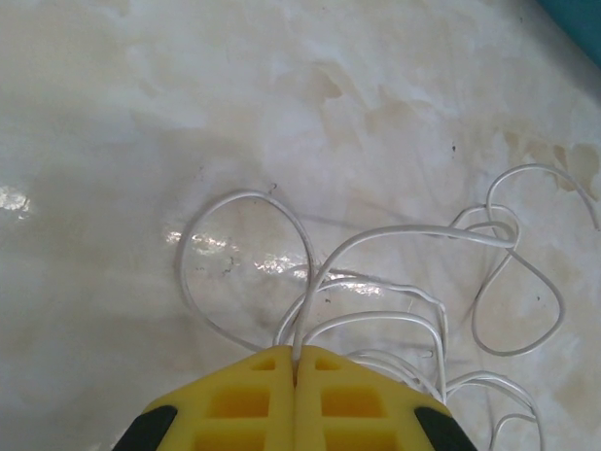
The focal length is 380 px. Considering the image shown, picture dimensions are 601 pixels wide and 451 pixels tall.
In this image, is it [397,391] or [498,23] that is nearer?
[397,391]

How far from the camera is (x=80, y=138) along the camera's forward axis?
98 millimetres

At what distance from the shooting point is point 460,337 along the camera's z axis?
0.161 meters

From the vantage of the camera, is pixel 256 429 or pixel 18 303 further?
pixel 18 303

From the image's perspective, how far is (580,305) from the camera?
19.9 cm

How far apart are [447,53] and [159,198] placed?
126mm

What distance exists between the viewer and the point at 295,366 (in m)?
0.080

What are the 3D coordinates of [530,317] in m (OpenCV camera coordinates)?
(0.109, 0.043, 0.181)

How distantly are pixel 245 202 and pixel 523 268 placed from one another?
0.137 meters

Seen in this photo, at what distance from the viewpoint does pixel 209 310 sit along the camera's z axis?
0.114 meters

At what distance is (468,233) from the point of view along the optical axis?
0.162 meters

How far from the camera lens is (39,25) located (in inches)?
3.67

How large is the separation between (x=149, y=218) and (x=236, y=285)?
3.3 centimetres

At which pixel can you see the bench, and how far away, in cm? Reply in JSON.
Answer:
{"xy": [104, 107], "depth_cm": 10.0}

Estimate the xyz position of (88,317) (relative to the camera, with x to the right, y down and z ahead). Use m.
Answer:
(-0.056, 0.024, 0.099)

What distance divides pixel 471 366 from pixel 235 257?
116mm

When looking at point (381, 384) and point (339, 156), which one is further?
point (339, 156)

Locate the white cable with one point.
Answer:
[406,229]

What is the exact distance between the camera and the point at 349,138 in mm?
134
